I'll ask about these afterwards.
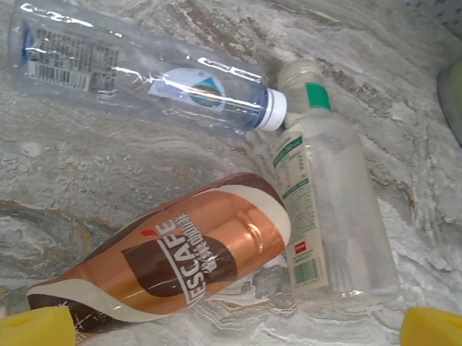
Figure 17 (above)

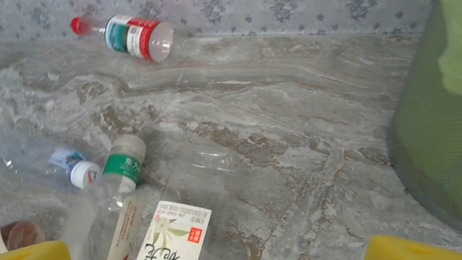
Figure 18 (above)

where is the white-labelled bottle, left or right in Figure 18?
left
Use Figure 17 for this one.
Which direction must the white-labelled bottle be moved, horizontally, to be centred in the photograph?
left
